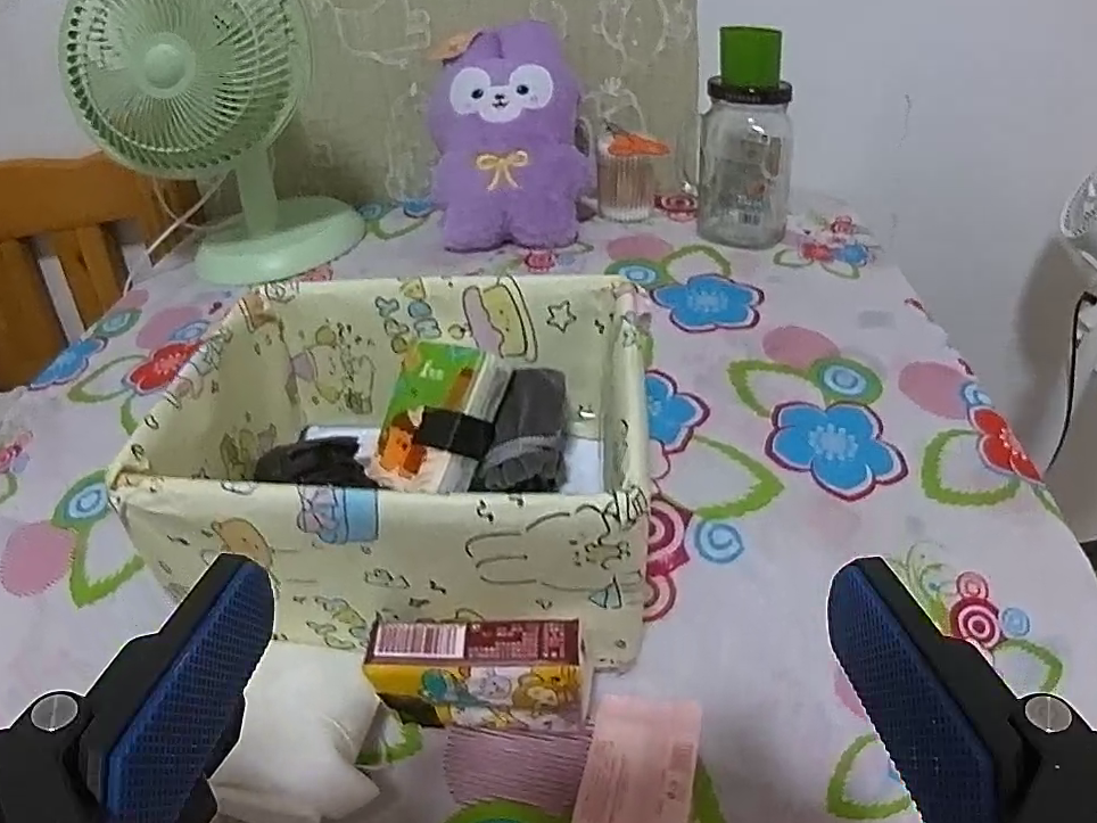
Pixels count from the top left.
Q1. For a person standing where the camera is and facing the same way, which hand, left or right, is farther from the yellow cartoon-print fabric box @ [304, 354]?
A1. right

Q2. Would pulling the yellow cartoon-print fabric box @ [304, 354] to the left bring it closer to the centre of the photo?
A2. no

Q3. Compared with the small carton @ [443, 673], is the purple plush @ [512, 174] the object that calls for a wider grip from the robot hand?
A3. yes

